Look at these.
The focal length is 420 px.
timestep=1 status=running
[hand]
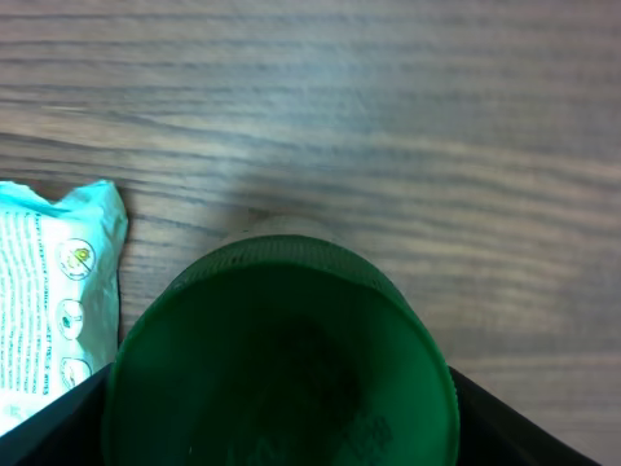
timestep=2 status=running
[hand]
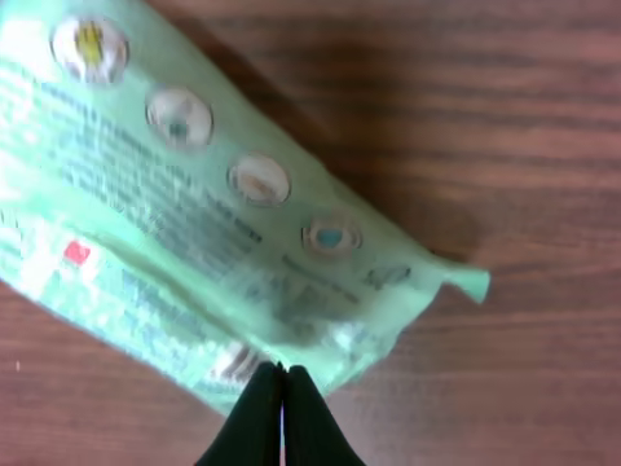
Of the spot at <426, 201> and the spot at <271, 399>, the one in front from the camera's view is the spot at <271, 399>.
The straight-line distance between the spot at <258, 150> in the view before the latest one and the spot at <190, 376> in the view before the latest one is 10 cm.
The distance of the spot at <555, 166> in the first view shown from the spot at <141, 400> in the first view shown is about 16 cm.
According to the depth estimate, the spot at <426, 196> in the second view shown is 11 cm from the camera.
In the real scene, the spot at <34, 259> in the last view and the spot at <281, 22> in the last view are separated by 8 cm, point to point.
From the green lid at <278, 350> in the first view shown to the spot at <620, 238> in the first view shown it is 16 cm.
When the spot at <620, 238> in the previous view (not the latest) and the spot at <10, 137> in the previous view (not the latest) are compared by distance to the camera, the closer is the spot at <10, 137> in the previous view (not the latest).
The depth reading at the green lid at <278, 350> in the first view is 7 cm.
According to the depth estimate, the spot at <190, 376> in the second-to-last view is 7 cm from the camera.
